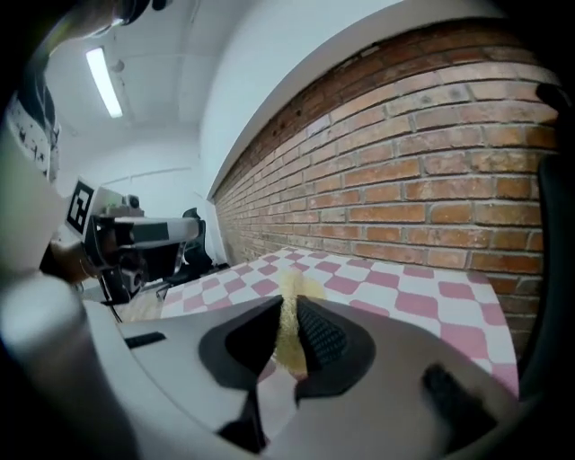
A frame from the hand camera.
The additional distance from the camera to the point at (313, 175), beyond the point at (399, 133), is 26.7 cm.
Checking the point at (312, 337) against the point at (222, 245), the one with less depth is the point at (312, 337).
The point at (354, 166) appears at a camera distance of 38.2 cm.
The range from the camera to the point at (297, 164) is 56.9 cm.
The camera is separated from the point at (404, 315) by 17.4 cm.
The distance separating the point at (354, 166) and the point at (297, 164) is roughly 26.8 cm.
